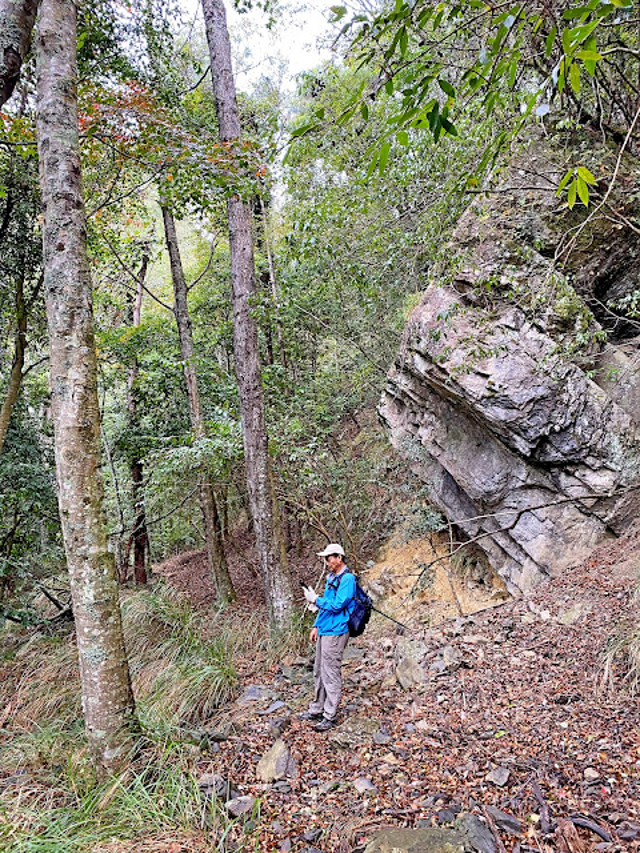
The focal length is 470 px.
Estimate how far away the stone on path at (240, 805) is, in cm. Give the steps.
Edges: (225, 804), (254, 804)
Physical span ≈ 19.9 cm
Apparent span = 254 - 225 = 29 px
Distance = focal length · physical span / apparent span = 470 · 19.9 / 29 = 322.5 cm
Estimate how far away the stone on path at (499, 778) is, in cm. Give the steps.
Edges: (485, 777), (510, 777)
Physical span ≈ 16.7 cm
Apparent span = 510 - 485 = 25 px
Distance = focal length · physical span / apparent span = 470 · 16.7 / 25 = 314.0 cm
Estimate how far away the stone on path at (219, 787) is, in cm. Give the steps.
Edges: (197, 782), (236, 792)
Physical span ≈ 29.3 cm
Apparent span = √((236 - 197)² + (792 - 782)²) = 40 px
Distance = focal length · physical span / apparent span = 470 · 29.3 / 40 = 344.3 cm
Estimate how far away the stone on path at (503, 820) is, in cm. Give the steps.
Edges: (486, 811), (522, 831)
Physical span ≈ 24.2 cm
Apparent span = √((522 - 486)² + (831 - 811)²) = 41 px
Distance = focal length · physical span / apparent span = 470 · 24.2 / 41 = 277.4 cm
